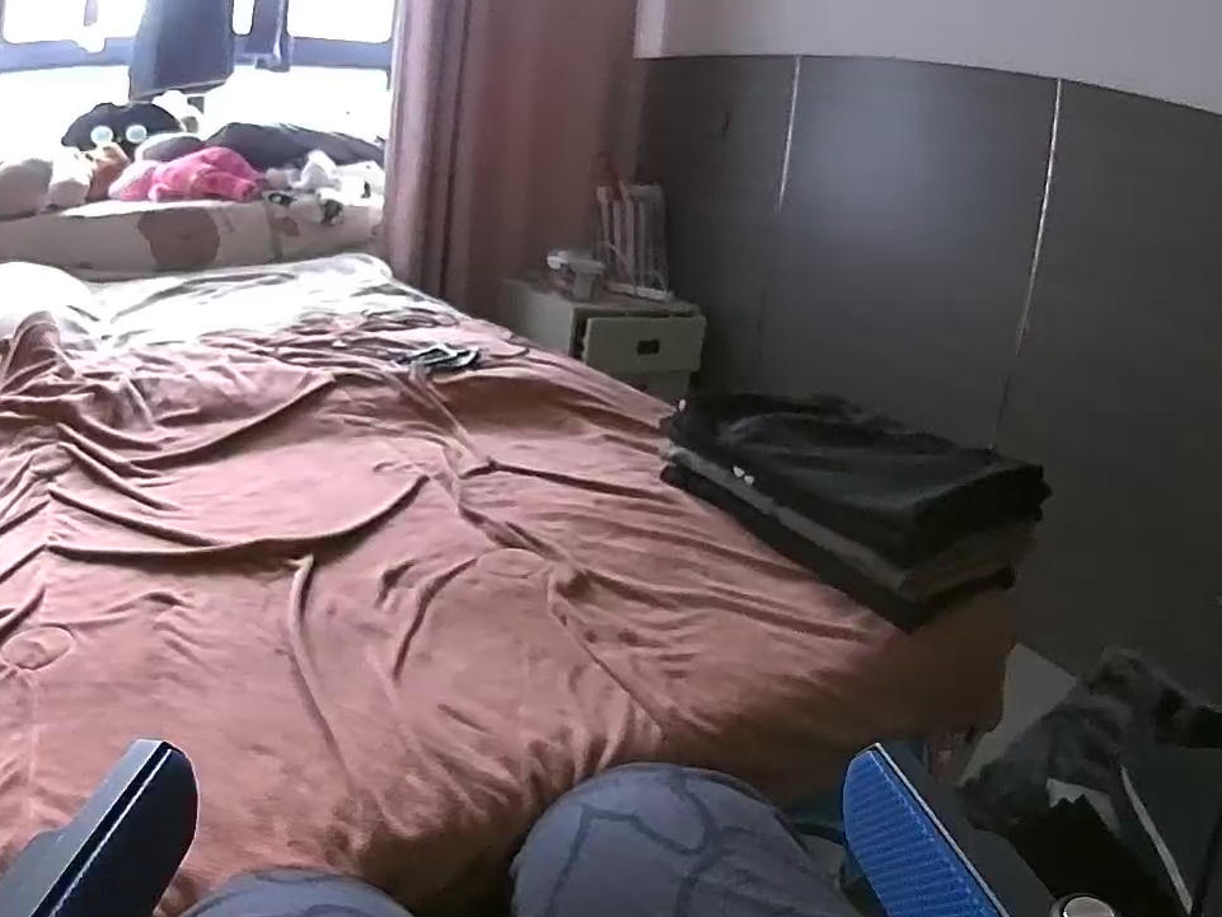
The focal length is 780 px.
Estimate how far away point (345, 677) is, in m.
0.479
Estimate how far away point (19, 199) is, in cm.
143.4
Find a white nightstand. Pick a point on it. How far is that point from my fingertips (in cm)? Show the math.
Where the fingertips would meet: at (509, 715), depth ≈ 13.1 cm
White nightstand: at (645, 342), depth ≈ 190.6 cm
Ahead = object depth - fingertip depth = 190.6 - 13.1 = 177.5 cm
Right of the fingertips ≈ 33.6 cm
Down from the fingertips ≈ -45.8 cm
Total distance = √(ahead² + right² + down²) = √(177.5² + 33.6² + (-45.8)²) = 186.4 cm
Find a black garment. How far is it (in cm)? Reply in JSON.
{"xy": [186, 20], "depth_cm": 173.2}
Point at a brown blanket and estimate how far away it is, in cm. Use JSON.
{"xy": [468, 635], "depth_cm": 53.6}
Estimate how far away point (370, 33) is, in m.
2.304
